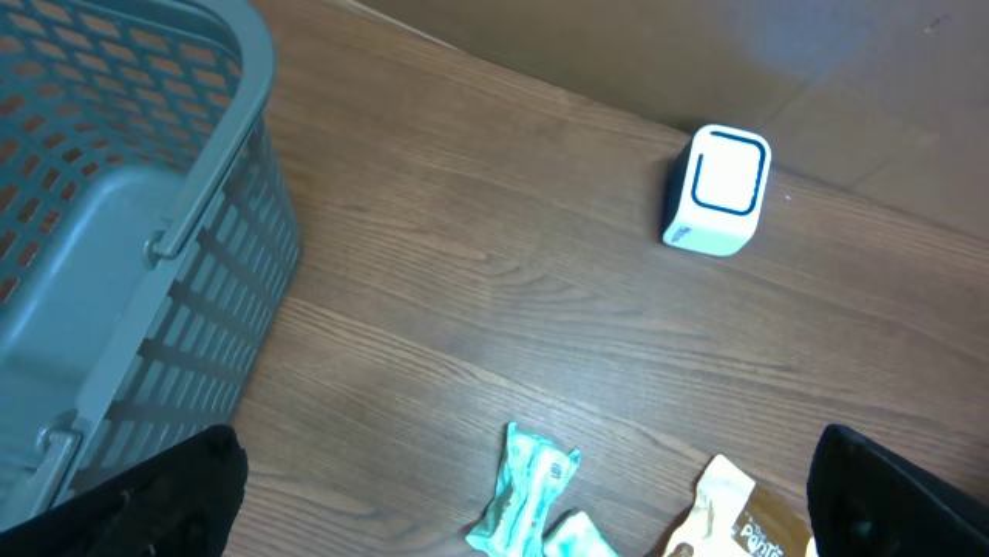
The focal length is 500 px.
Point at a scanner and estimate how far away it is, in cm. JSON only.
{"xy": [719, 189], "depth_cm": 54.4}
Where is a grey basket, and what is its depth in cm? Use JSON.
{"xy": [125, 232], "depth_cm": 52.9}
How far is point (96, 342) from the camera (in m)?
0.494
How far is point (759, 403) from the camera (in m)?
0.547
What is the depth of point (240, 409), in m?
0.492
